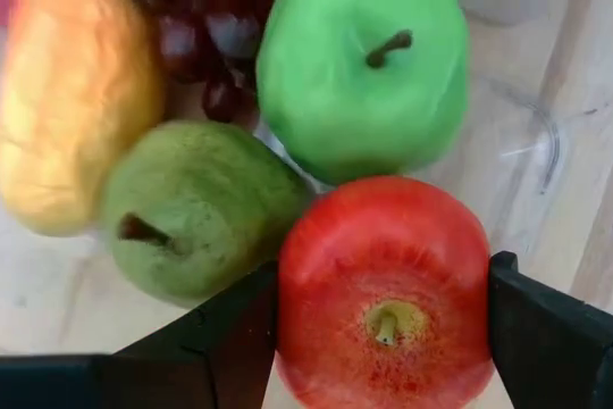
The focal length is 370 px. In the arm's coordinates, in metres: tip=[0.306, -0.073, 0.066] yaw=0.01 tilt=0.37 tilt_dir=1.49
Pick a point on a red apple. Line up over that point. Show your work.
Red apple: at (384, 297)
Going straight down, the gripper lands at: (375, 272)
Offset right in the picture ≈ 0.000 m
Offset up in the picture ≈ -0.004 m
Picture right, in the arm's axes = (cos(yaw), sin(yaw)) = (cos(0.01), sin(0.01)) = (1.000, 0.010)
Picture up, in the arm's axes = (-sin(yaw), cos(yaw)) = (-0.010, 1.000)
Move = offset right × picture right + offset up × picture up = 0.000 × (1.000, 0.010) + (-0.004) × (-0.010, 1.000) = (0.000, -0.004) m
Target = tip + move = (0.306, -0.073) + (0.000, -0.004) = (0.306, -0.077) m
Length of the move = √(0.000² + (-0.004)²) = 0.004 m
Already lined up (within 0.02 m)? 0.004 < 0.02, so yes
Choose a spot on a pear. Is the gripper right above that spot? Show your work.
Pear: at (192, 210)
Going straight down, the gripper lands at: (375, 272)
Offset right in the picture ≈ -0.053 m
Offset up in the picture ≈ 0.019 m
Picture right, in the arm's axes = (cos(yaw), sin(yaw)) = (cos(0.01), sin(0.01)) = (1.000, 0.010)
Picture up, in the arm's axes = (-sin(yaw), cos(yaw)) = (-0.010, 1.000)
Move = offset right × picture right + offset up × picture up = -0.053 × (1.000, 0.010) + 0.019 × (-0.010, 1.000) = (-0.053, 0.018) m
Target = tip + move = (0.306, -0.073) + (-0.053, 0.018) = (0.253, -0.055) m
Length of the move = √((-0.053)² + 0.018²) = 0.056 m
Lined up (within 0.02 m)? 0.056 ≥ 0.02, so no
